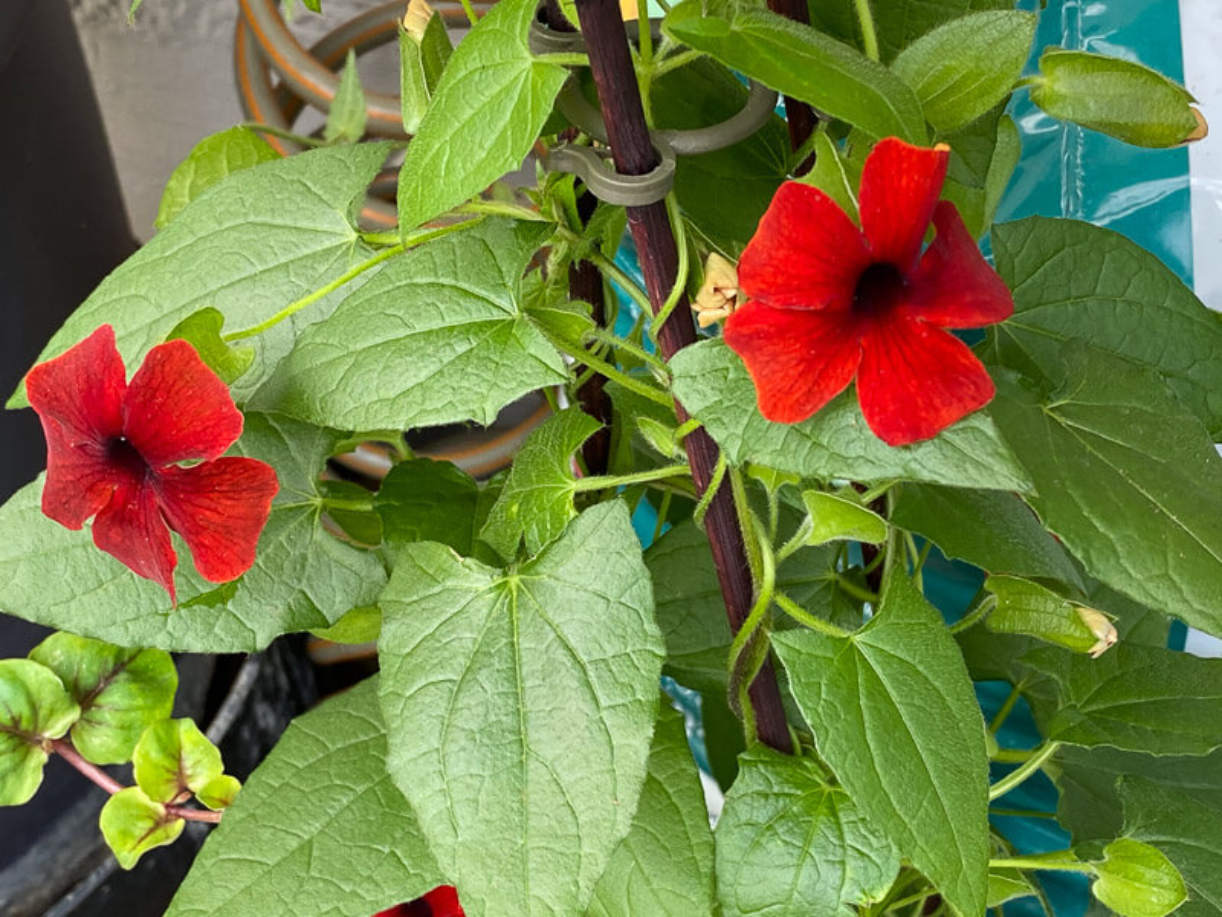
**depth of the red flower at 869,300**
about 11 in

**For this image, determine the depth of the plastic plant support ring at 614,179.**
about 11 in

**How far away does the green leaf at 237,257 sit from the point where this was shot?**
about 13 in

**Is the distance from the camera to the red flower petal at 917,381 greater than the distance to the green stem at 347,278? Yes or no?**
no

**From where the camera is, is point 344,350 the more distant one compared to point 1042,318? Yes or no?**
no

**Say the depth of point 148,274.**
about 13 in

